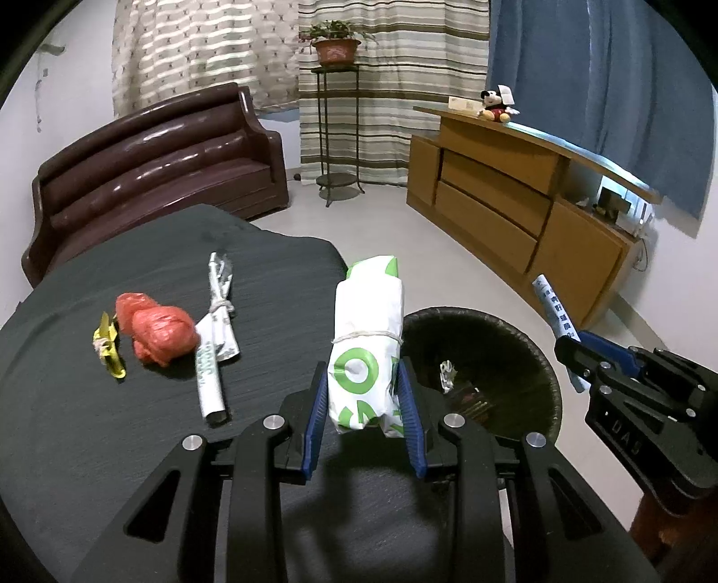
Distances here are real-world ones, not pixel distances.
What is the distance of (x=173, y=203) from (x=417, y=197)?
4.607 feet

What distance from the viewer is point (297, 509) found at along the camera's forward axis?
10.5cm

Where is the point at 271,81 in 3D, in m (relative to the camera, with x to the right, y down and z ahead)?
(-0.678, -1.610, 1.448)

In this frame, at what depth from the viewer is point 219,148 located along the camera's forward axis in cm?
146.1

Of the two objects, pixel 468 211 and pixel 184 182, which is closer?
pixel 468 211

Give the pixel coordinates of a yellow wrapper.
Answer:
[108, 350]

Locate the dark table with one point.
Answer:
(90, 426)

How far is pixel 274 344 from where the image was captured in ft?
0.602

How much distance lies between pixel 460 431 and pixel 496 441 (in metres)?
0.013

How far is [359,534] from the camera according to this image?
0.097 metres

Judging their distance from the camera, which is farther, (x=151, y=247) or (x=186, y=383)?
(x=151, y=247)

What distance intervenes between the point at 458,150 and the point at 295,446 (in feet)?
4.199

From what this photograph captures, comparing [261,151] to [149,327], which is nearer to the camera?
[149,327]

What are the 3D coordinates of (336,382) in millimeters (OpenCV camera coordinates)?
(-11, 32, 106)

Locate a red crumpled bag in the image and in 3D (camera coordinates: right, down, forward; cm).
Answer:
(157, 332), at (-13.4, 2.0, 14.1)

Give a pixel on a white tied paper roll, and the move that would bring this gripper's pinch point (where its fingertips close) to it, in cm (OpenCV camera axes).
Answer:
[216,341], offset (-10.5, -0.6, 4.5)

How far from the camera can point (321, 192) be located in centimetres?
176.8

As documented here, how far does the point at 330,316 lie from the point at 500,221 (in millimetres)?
1056

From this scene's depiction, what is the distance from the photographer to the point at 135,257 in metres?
0.303

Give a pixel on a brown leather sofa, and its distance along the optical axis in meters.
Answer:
[153,175], 1.258 meters

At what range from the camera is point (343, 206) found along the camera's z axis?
5.496ft

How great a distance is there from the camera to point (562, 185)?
0.693m

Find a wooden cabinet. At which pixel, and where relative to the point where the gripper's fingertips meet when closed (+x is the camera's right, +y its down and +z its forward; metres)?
[516, 211], offset (0.589, -0.383, 0.777)
